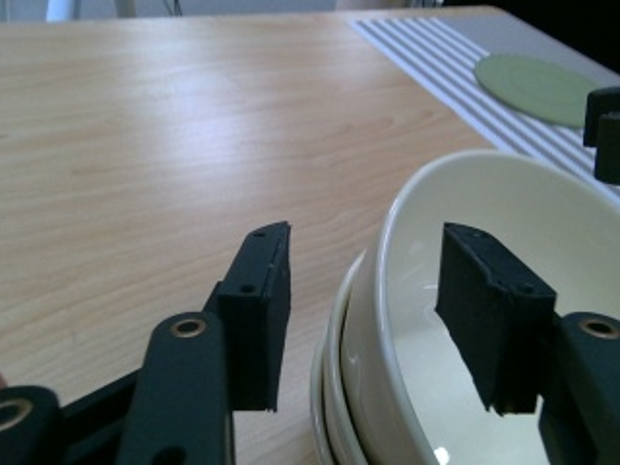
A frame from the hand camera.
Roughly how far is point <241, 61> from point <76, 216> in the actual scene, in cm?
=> 23.9 centimetres
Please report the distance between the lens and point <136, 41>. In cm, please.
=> 42.2 centimetres
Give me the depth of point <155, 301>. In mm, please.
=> 224 millimetres
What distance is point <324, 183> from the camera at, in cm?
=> 30.6 centimetres
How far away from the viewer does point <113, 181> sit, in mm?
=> 282 millimetres
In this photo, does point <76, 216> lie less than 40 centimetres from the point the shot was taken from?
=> Yes
